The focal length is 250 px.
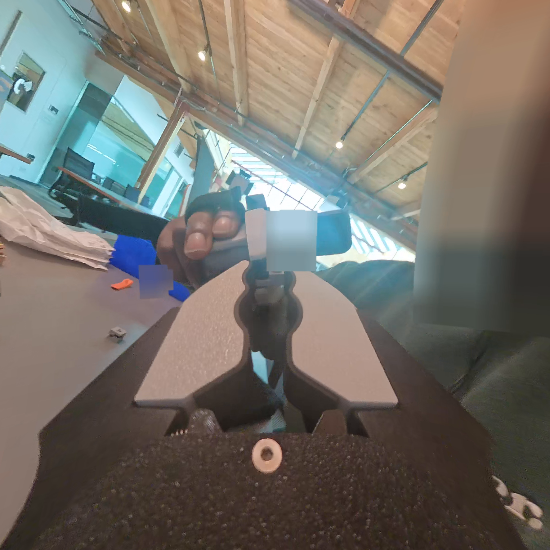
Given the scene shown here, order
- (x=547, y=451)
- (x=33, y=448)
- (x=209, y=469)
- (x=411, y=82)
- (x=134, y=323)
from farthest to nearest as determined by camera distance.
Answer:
(x=411, y=82) → (x=134, y=323) → (x=33, y=448) → (x=547, y=451) → (x=209, y=469)

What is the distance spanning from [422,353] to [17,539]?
0.909ft

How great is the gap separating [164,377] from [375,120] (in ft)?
14.228

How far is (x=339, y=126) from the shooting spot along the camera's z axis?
4011mm

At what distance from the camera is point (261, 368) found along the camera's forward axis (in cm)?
52.5

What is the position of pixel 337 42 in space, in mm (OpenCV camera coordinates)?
(617, -2281, 2572)

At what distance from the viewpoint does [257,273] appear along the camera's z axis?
13.4cm

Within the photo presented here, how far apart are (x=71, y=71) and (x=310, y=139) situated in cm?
459.3

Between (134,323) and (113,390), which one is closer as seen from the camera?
(113,390)

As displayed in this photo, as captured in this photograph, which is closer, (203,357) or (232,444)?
(232,444)

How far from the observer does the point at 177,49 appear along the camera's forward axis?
13.713 ft

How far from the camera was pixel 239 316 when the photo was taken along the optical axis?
0.090m

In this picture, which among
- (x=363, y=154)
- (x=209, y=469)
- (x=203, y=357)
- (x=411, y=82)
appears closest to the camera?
(x=209, y=469)

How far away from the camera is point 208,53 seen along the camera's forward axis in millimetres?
3979

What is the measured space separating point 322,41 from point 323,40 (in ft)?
0.038

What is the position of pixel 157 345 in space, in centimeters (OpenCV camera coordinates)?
(-3.6, 2.2, 7.6)

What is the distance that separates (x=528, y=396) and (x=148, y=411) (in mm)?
229

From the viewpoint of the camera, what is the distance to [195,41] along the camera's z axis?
396.6 cm

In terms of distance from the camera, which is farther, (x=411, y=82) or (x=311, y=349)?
(x=411, y=82)

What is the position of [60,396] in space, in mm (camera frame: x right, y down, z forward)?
(-195, 111, 219)

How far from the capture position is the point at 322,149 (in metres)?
4.851

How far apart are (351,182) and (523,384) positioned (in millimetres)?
5343

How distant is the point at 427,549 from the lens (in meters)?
0.037
